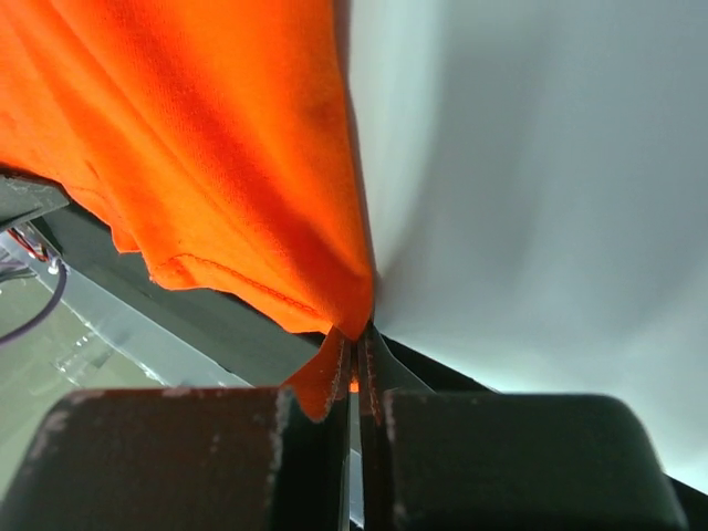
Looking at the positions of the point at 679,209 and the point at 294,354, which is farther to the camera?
the point at 294,354

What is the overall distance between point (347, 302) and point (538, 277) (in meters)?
0.06

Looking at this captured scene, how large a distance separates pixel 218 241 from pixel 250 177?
61 mm

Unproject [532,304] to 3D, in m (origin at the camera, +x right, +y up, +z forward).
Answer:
(0.047, -0.008, 0.118)

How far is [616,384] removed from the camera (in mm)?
122

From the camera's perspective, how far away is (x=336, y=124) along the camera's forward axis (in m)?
0.10

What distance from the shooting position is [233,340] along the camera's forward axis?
277mm

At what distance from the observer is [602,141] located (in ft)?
0.26

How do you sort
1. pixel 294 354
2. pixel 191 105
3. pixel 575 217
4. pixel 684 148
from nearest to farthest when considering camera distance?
1. pixel 684 148
2. pixel 575 217
3. pixel 191 105
4. pixel 294 354

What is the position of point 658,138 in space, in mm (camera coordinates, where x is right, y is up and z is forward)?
(50, 22, 72)

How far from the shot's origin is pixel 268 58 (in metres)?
0.10

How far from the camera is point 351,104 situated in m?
0.10

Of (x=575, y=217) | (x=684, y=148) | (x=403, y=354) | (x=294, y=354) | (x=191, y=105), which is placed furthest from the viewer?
(x=294, y=354)

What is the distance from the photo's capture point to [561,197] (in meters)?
0.09

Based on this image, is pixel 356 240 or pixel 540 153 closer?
pixel 540 153

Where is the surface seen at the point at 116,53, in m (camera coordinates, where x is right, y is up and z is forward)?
(-0.064, 0.059, 0.116)

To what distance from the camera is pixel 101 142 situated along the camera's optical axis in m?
0.17

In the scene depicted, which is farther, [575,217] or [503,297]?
[503,297]

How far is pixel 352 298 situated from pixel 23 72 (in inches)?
6.39

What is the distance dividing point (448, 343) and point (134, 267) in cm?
22.5

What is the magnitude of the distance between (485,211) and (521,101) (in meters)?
0.03

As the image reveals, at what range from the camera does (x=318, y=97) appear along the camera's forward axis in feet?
0.33

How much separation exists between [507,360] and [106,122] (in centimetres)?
16.6
